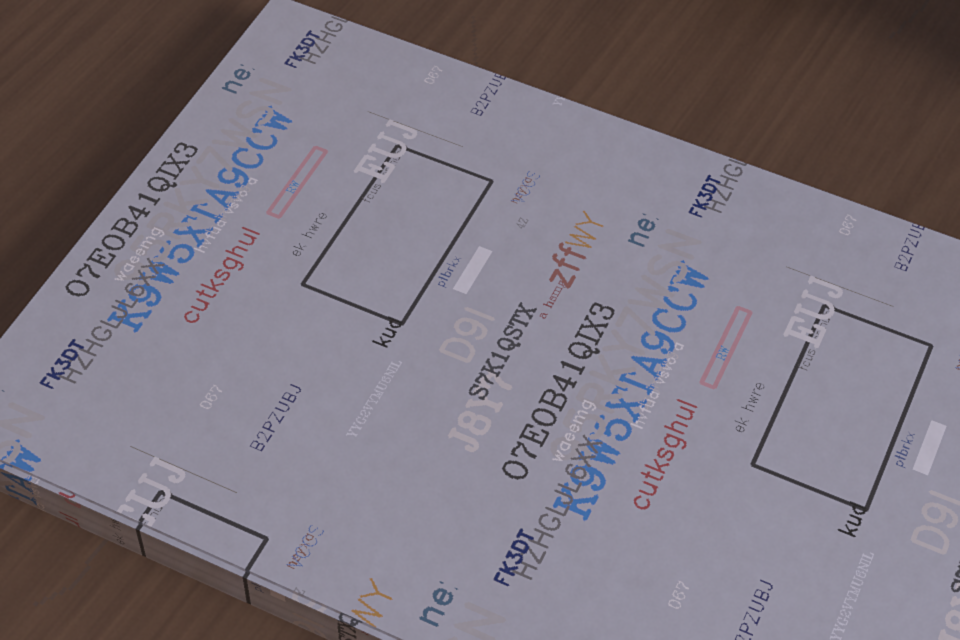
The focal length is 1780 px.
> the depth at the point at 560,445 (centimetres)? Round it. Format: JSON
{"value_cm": 31}
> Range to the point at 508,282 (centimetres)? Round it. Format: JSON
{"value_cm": 33}
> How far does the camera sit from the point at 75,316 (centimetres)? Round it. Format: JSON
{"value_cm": 32}
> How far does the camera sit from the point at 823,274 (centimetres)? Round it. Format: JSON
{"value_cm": 33}
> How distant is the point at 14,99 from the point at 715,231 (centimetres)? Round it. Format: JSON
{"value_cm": 15}
